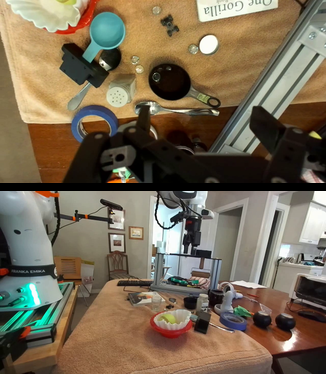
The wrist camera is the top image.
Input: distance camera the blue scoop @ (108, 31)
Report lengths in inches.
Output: It's 15.7 in away.
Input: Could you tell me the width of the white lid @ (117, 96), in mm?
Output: Maybe 40 mm.
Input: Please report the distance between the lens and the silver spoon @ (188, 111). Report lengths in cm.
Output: 46.7 cm or so.
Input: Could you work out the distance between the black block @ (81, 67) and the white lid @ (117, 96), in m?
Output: 0.105 m or so.
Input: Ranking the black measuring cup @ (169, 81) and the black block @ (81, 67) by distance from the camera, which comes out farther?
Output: I'd go with the black measuring cup.
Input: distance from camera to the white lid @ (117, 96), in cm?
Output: That's 34.3 cm.
